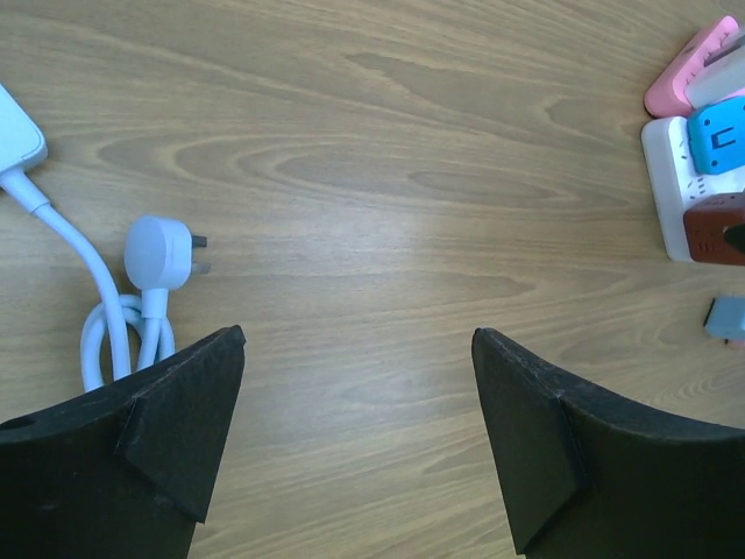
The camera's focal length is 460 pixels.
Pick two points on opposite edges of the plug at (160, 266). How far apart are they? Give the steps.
Real size ≈ 4.3 cm
Opposite edges: (125, 266), (208, 266)
Size in the image = 208 - 125 = 83 px
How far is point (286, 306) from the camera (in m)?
0.28
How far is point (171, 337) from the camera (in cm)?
23.1
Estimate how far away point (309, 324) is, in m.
0.29
